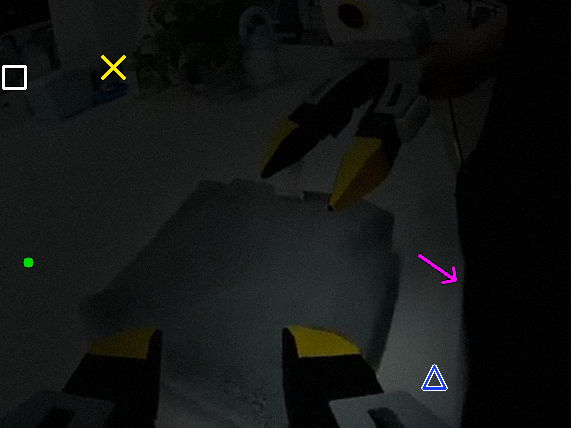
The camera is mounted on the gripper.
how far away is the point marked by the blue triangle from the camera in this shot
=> 15.2 centimeters.
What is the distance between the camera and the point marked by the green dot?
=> 20.6 centimeters.
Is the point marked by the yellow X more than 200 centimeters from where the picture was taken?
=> No.
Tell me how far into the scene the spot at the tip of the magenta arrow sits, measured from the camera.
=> 21.5 centimeters.
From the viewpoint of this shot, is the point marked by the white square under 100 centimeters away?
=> No.
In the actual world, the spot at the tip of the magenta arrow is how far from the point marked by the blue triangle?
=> 9.2 centimeters.
